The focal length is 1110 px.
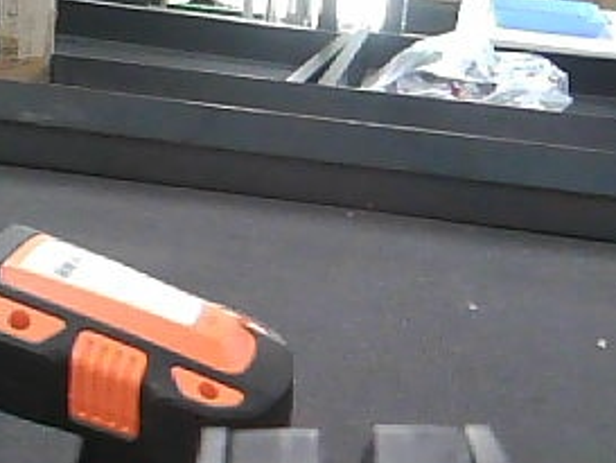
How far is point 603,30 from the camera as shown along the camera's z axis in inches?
87.75

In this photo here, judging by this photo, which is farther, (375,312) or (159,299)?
(375,312)

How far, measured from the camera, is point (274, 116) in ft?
3.163

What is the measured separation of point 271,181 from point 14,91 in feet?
0.789

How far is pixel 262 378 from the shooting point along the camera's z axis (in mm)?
336

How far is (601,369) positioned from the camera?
0.715m

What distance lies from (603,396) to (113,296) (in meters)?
0.422

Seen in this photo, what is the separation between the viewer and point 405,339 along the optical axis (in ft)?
2.413

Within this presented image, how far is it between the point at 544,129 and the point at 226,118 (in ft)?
1.220

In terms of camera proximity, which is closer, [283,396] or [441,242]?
[283,396]

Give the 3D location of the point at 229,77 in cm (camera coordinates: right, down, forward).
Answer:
(-8.6, -16.6, 121.3)

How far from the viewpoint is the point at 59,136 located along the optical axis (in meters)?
1.006

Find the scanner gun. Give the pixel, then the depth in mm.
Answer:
[122,382], 322 mm

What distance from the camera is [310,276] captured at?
826 mm

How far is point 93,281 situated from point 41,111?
0.690 meters

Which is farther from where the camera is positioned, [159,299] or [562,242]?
[562,242]

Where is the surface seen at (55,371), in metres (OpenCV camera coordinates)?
(-0.071, 0.040, 0.321)

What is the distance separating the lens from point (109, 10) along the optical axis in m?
1.930
